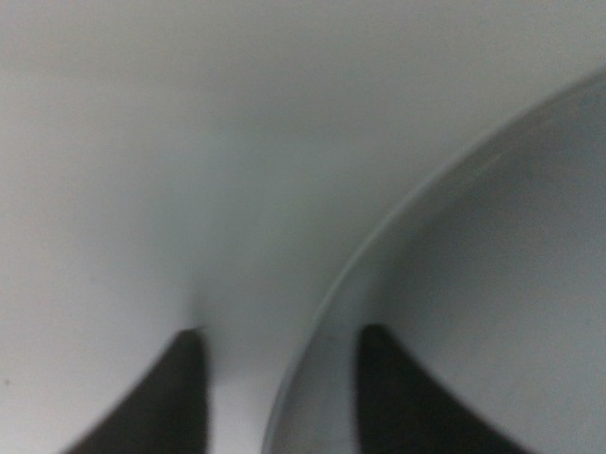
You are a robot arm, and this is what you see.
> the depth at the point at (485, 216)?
12.2 centimetres
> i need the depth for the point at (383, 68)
11.6 centimetres
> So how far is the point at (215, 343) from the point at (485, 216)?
6.4 centimetres
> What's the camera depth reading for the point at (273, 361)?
13.0 centimetres
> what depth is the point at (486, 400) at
13.4 centimetres
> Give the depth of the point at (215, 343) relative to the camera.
12.7 centimetres
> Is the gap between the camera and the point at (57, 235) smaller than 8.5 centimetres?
no
